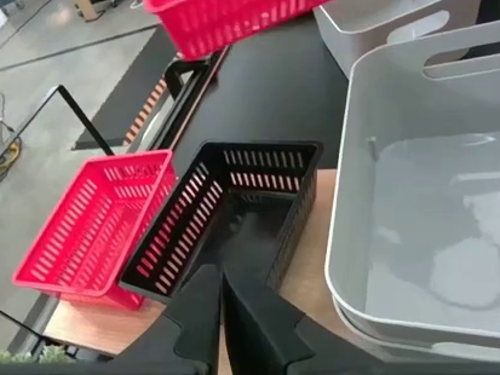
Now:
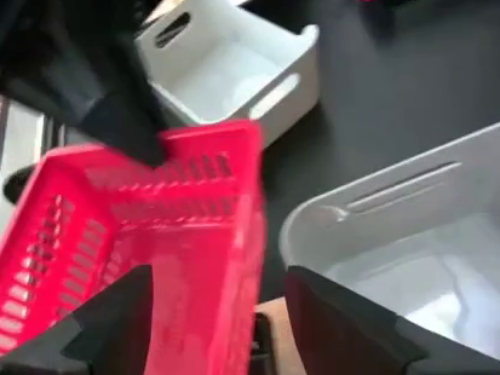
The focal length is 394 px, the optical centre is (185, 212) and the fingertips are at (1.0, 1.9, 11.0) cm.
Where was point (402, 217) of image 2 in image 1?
[474, 96]
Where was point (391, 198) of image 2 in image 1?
[467, 71]
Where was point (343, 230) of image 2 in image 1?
[412, 91]
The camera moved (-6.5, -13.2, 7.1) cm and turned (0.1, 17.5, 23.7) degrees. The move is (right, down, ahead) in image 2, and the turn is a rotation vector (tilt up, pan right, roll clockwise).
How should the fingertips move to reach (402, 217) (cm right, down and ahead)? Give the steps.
Match in image 1: (474, 96)
Lens distortion: small
Without the rotation = (474, 96) rotated by (-0.1, -17.5, -23.7) degrees = (264, 42)
Shift in y = 42 - 217 = -175 px
Pixels from centre = 42 - 212 = -170 px
Depth = (focal length * move down - pixels from centre * move ahead) / shift = (394 * (-13.2) - (-170) * 7.1) / (-175) = (-5200.8 - (-1207)) / (-175) = -3993.8 / (-175) = 22.8 cm
Right of the camera: about 12.7 cm
Down from the camera: about 0.2 cm
From the fingertips = (right, down, depth) - fingertips = (12.7, 0.2, 22.8) - (1.0, 1.9, 11.0) = (11.7, -1.7, 11.8) cm
Is that point where the fingertips would close? no
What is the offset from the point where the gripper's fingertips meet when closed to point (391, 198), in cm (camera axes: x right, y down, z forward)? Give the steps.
Match in image 1: (467, 71)
Lens distortion: small
Without the rotation = (467, 71) rotated by (-0.1, -17.5, -23.7) degrees = (250, 23)
Shift in y = 23 - 198 = -175 px
Pixels from centre = 23 - 212 = -189 px
Depth = (focal length * move down - pixels from centre * move ahead) / shift = (394 * (-13.2) - (-189) * 7.1) / (-175) = (-5200.8 - (-1341.9)) / (-175) = -3858.9 / (-175) = 22.1 cm
Right of the camera = (x - centre x) * depth / focal length = (391 - 185) * 22.1 / 394 = 11.6 cm
Down from the camera = (y - centre y) * depth / focal length = (198 - 212) * 22.1 / 394 = -0.8 cm
From the fingertips = (right, down, depth) - fingertips = (11.6, -0.8, 22.1) - (1.0, 1.9, 11.0) = (10.6, -2.7, 11.1) cm
Is that point where the fingertips would close? no
